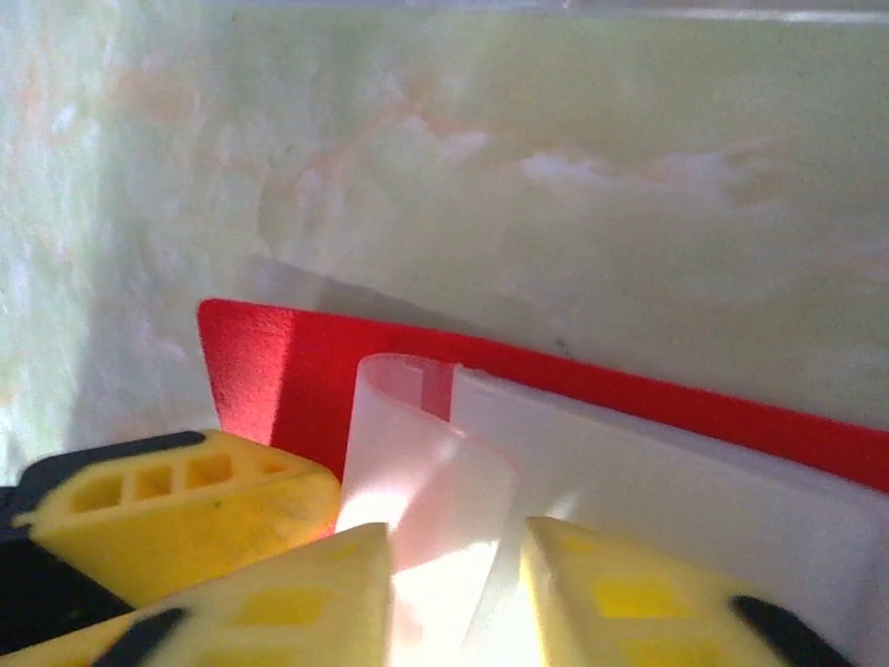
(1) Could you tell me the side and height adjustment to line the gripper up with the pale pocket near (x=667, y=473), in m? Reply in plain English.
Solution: You'd go 0.032m to the right and 0.017m up.
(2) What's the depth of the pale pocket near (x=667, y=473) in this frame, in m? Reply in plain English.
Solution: That's 0.084m.
